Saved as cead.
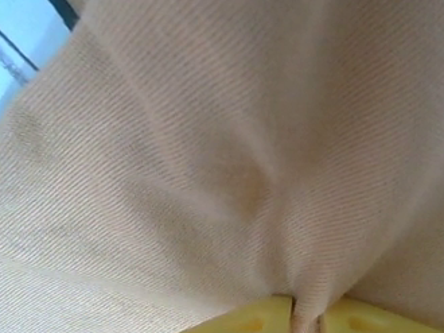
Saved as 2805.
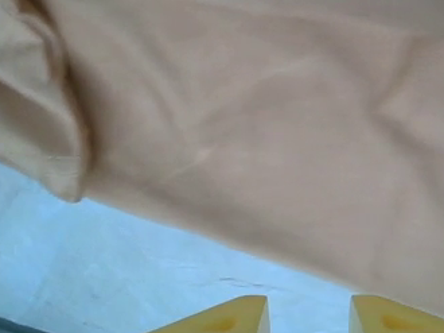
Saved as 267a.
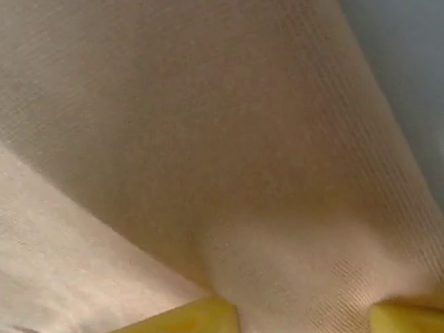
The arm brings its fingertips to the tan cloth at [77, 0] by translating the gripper 29mm to the left, 57mm up and 2mm back.
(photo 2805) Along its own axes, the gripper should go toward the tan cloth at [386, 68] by 23mm to the right and 21mm up.
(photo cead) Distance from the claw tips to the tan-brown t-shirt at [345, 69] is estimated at 51mm.
